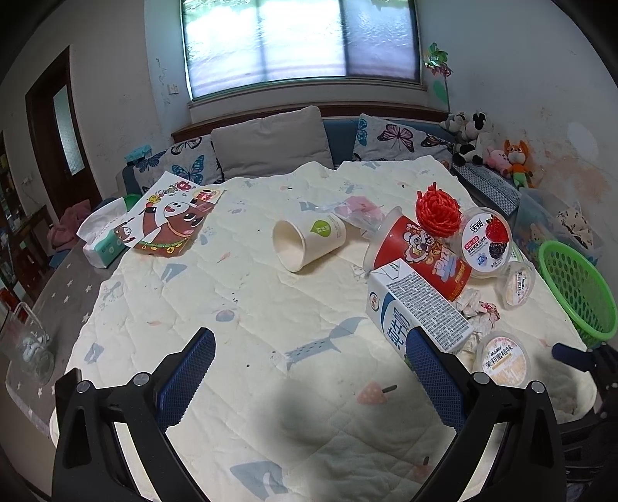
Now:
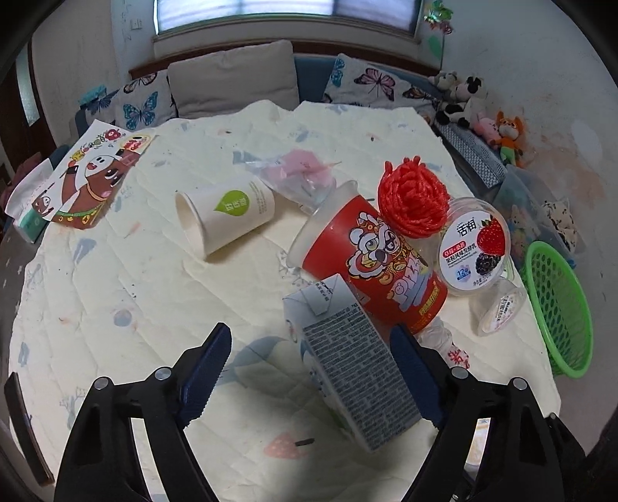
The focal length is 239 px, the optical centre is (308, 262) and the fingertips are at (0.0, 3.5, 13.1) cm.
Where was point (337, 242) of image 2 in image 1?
[396, 241]
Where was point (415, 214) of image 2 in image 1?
[440, 218]
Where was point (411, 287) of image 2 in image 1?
[446, 264]
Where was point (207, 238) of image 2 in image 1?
[306, 251]
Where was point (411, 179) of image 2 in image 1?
[433, 196]
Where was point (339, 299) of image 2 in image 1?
[404, 270]
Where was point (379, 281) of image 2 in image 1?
[425, 262]
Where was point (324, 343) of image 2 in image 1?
[400, 292]
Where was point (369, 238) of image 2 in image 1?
[415, 237]
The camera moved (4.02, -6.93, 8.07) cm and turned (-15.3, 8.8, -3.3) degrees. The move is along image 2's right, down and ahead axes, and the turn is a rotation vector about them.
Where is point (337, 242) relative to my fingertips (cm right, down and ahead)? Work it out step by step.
In image 1: (396, 241)
Lens distortion: small
Without the rotation = (396, 241) rotated by (15.3, -8.8, 3.3) degrees = (363, 180)
Disparity in y = 180 - 242 = -62 px
Pixels from centre = 180 - 262 = -82 px
Depth = (focal length × move down - pixels from centre × move ahead) / disparity = (239 × (-6.93) - (-82) × 8.07) / (-62) = (-1656.27 - (-661.74)) / (-62) = -994.53 / (-62) = 16.0 cm
Right of the camera = (x - centre x) × depth / focal length = (337 - 308) × 16.0 / 239 = 1.9 cm
Down from the camera = (y - centre y) × depth / focal length = (242 - 262) × 16.0 / 239 = -1.3 cm
From the fingertips = (right, down, depth) - fingertips = (1.9, -1.3, 16.0) - (0.0, 3.5, 13.1) = (1.9, -4.8, 2.9) cm
Between the fingers? no
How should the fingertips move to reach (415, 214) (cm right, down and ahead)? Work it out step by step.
In image 1: (440, 218)
Lens distortion: significant, but it mostly cancels in the depth
Without the rotation = (440, 218) rotated by (15.3, -8.8, 3.3) degrees = (408, 160)
Disparity in y = 160 - 214 = -54 px
Pixels from centre = 160 - 262 = -102 px
Depth = (focal length × move down - pixels from centre × move ahead) / disparity = (239 × (-6.93) - (-102) × 8.07) / (-54) = (-1656.27 - (-823.14)) / (-54) = -833.13 / (-54) = 15.4 cm
Right of the camera ≈ 7.6 cm
Down from the camera ≈ -3.4 cm
From the fingertips = (right, down, depth) - fingertips = (7.6, -3.4, 15.4) - (0.0, 3.5, 13.1) = (7.6, -6.9, 2.3) cm
Between the fingers? no
